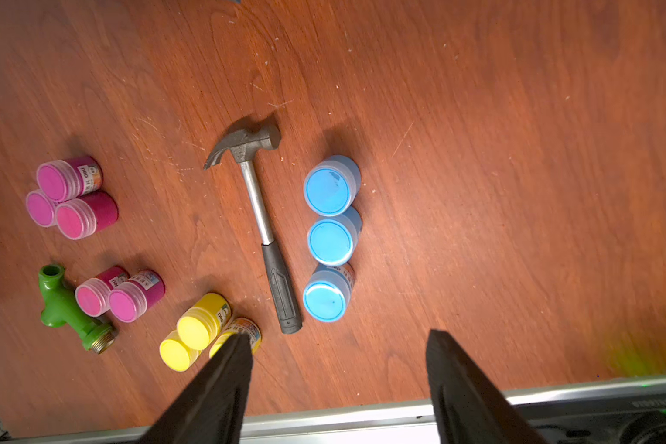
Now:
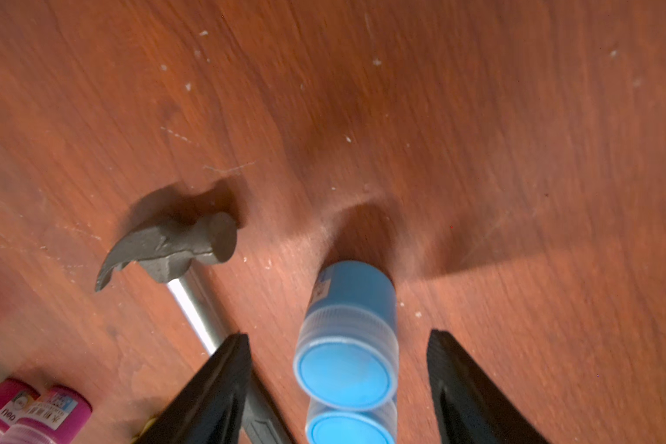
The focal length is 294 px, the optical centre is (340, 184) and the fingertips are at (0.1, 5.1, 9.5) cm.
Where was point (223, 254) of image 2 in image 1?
[274, 144]
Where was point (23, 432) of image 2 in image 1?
[129, 285]
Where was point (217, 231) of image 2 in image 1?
[272, 132]
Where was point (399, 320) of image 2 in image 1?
[363, 195]
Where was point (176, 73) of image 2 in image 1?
[261, 56]
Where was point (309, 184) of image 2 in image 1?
[318, 111]
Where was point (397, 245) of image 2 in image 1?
[361, 145]
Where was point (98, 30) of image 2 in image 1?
[230, 38]
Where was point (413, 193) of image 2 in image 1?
[367, 114]
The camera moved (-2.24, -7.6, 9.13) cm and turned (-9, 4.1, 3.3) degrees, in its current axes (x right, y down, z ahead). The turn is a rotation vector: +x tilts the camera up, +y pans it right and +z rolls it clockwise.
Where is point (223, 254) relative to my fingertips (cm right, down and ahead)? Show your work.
Same point in image 1: (274, 144)
Lens distortion: small, but non-square pixels can throw off triangulation
Estimated depth ≈ 10.2 cm
Right of the camera = (x - centre x) · depth / focal length = (223 - 340) · 10.2 / 294 = -4.1 cm
Down from the camera = (y - centre y) · depth / focal length = (254 - 184) · 10.2 / 294 = 2.4 cm
Offset = (right, down, depth) - fingertips = (-4.1, 2.4, 10.2) - (0.1, 5.1, 9.5) = (-4.2, -2.7, 0.7) cm
Is that point where the fingertips would close? no
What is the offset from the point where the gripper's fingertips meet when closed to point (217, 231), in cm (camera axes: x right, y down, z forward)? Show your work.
Same point in image 1: (272, 132)
Lens distortion: small, but non-square pixels can throw off triangulation
Estimated depth ≈ 10.1 cm
Right of the camera = (x - centre x) · depth / focal length = (217 - 340) · 10.1 / 294 = -4.2 cm
Down from the camera = (y - centre y) · depth / focal length = (231 - 184) · 10.1 / 294 = 1.6 cm
Offset = (right, down, depth) - fingertips = (-4.2, 1.6, 10.1) - (0.1, 5.1, 9.5) = (-4.3, -3.5, 0.6) cm
Is that point where the fingertips would close? no
